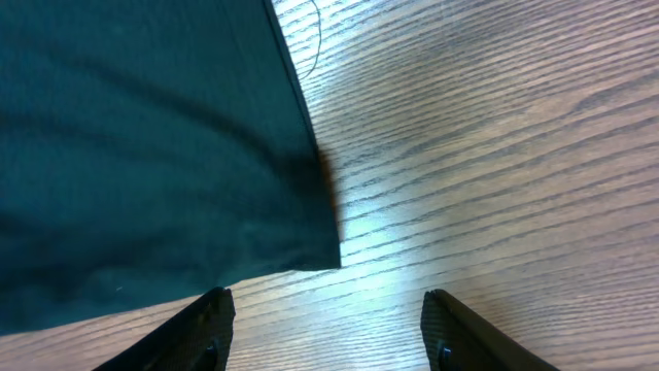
Estimate how far the surface at [640, 266] lies from the surface at [557, 74] in the physical scene. Reply in plain English. approx 12.0 centimetres
Need to know how much deeper the surface at [640, 266] is than the surface at [410, 93]. Reply in plain English. Something like 2.4 centimetres.
Compute the depth of the surface at [265, 121] in camera coordinates. Reply in plain English. That's 16.5 centimetres.
